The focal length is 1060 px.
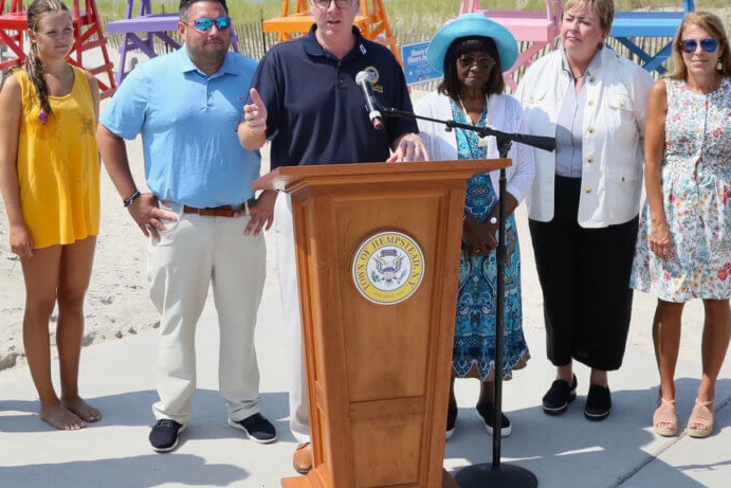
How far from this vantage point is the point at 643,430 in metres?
4.78

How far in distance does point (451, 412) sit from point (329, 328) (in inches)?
50.5

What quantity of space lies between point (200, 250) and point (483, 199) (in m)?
1.20

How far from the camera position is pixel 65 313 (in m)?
4.87

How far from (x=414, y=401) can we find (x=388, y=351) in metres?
0.22

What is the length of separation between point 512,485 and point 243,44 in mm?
14865

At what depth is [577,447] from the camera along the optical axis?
181 inches

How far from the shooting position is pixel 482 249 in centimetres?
422

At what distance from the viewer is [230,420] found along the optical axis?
15.8ft

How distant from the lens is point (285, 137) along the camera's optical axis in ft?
13.5

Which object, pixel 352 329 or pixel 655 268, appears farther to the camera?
pixel 655 268

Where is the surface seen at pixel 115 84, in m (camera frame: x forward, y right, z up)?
(14.14, -3.35, 2.14)

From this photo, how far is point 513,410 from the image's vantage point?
5062 millimetres

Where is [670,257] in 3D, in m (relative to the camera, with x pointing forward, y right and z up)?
(4.61, 1.31, -0.06)

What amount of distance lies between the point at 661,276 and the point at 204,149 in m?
2.03

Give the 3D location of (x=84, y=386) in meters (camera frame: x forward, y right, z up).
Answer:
(5.34, -1.42, -0.72)

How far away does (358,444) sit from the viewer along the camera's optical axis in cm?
375

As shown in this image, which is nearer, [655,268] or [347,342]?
[347,342]

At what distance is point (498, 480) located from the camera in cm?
417

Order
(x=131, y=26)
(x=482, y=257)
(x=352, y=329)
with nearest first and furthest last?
(x=352, y=329), (x=482, y=257), (x=131, y=26)

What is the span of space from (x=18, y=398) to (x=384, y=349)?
2311mm

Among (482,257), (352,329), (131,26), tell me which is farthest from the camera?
(131,26)
